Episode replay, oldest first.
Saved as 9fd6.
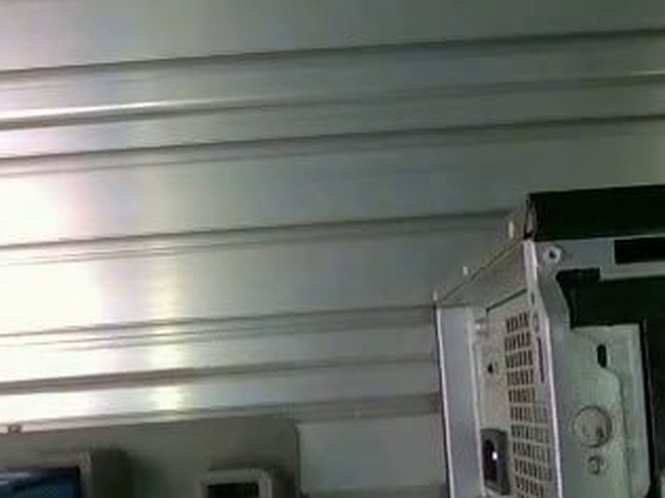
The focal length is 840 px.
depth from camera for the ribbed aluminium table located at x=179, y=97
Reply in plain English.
The distance between the lens and the ribbed aluminium table located at x=179, y=97 is 0.384 m.

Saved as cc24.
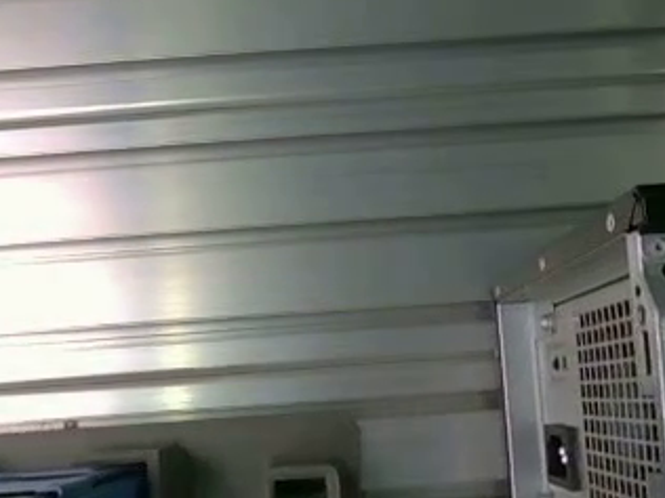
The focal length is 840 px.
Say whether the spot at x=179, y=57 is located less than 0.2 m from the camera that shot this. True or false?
False.

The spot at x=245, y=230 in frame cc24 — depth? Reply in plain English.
Along the camera's viewing axis, the spot at x=245, y=230 in frame cc24 is 0.373 m out.

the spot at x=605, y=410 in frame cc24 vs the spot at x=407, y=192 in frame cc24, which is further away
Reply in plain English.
Between the spot at x=605, y=410 in frame cc24 and the spot at x=407, y=192 in frame cc24, the one lying at greater depth is the spot at x=407, y=192 in frame cc24.

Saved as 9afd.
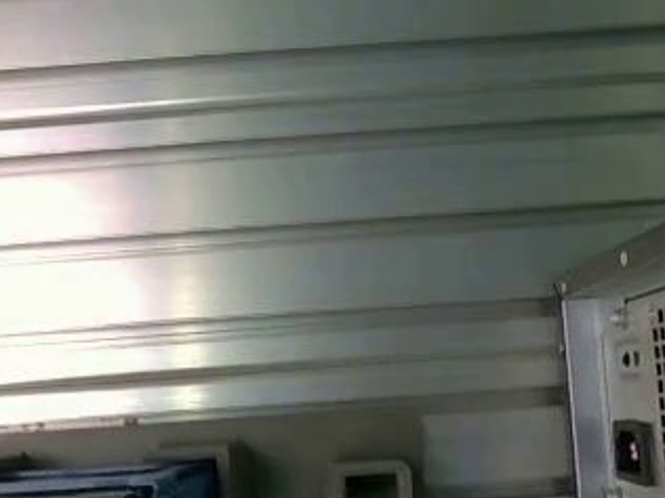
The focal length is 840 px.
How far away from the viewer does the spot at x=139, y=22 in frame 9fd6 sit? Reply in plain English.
The estimated depth of the spot at x=139, y=22 in frame 9fd6 from the camera is 0.390 m.

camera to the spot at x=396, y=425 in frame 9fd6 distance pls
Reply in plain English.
The z-distance from the camera to the spot at x=396, y=425 in frame 9fd6 is 0.359 m.

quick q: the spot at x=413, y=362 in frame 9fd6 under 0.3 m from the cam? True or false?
False.

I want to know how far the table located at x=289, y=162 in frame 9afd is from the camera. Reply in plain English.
The camera sees the table located at x=289, y=162 in frame 9afd at a depth of 0.377 m.

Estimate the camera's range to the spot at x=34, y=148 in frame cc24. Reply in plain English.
The range from the camera to the spot at x=34, y=148 in frame cc24 is 0.378 m.

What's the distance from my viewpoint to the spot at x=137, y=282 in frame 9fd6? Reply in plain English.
The spot at x=137, y=282 in frame 9fd6 is at a depth of 0.369 m.

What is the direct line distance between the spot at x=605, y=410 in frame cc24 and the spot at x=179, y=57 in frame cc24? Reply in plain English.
The spot at x=605, y=410 in frame cc24 and the spot at x=179, y=57 in frame cc24 sit about 0.239 m from each other.

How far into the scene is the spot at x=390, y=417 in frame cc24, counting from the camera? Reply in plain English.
Relative to the camera, the spot at x=390, y=417 in frame cc24 sits at a depth of 0.359 m.

